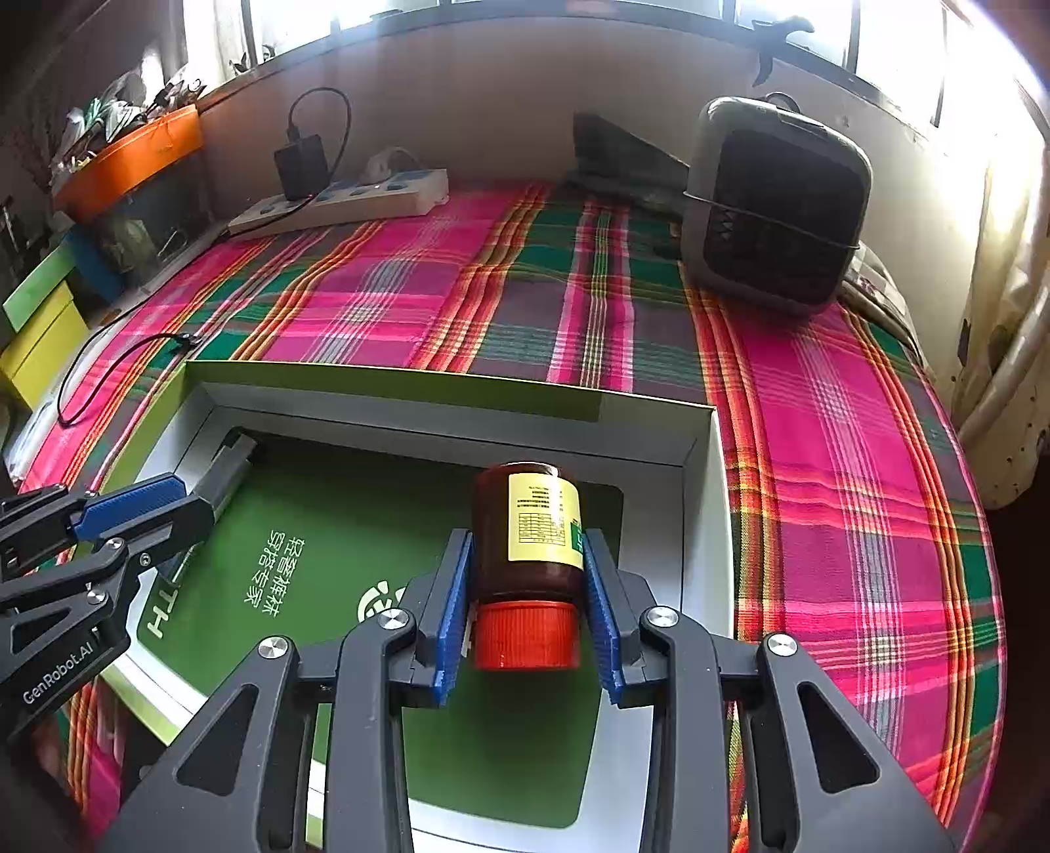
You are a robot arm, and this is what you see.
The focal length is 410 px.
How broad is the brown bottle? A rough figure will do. Around 3 cm
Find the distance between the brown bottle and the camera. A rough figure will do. Around 9 cm
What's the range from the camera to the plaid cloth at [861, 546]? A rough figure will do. Around 12 cm
